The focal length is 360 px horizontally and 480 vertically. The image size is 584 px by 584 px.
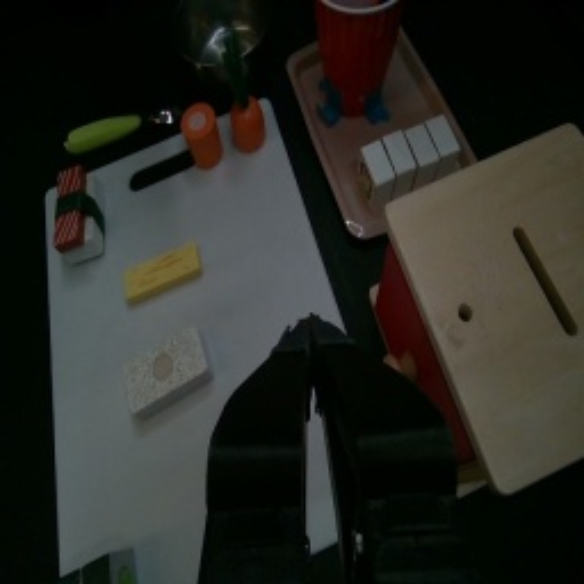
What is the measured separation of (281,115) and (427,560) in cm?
41.5

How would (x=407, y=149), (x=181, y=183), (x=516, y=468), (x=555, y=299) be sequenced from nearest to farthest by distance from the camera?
(x=516, y=468), (x=555, y=299), (x=407, y=149), (x=181, y=183)

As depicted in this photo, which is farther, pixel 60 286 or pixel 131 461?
pixel 60 286

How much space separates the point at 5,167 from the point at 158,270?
0.266 meters

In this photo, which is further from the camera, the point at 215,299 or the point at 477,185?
the point at 215,299

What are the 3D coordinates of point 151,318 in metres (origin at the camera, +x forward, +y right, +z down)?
(0.347, -0.139, 0.020)

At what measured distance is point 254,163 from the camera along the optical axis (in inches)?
15.98

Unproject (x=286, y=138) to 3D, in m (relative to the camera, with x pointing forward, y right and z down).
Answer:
(0.416, -0.009, -0.133)

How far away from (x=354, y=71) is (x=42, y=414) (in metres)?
0.388

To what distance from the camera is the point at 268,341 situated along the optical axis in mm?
328

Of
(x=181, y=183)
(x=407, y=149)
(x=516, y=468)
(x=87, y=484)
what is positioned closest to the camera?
(x=516, y=468)

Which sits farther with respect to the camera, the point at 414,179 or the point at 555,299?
the point at 414,179

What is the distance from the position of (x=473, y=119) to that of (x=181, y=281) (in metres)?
0.348

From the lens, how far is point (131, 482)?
0.294 m

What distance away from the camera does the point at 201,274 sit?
1.179 feet

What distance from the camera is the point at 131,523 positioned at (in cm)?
28.3

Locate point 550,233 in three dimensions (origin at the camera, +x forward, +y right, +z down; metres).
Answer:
(0.224, 0.162, -0.027)

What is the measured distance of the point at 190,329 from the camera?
1.040ft

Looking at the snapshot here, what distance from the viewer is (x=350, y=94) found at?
0.389 m

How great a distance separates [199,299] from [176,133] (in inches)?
7.13

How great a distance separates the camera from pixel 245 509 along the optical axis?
7.1cm

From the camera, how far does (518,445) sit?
0.188 m

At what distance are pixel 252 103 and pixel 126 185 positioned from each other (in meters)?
0.162
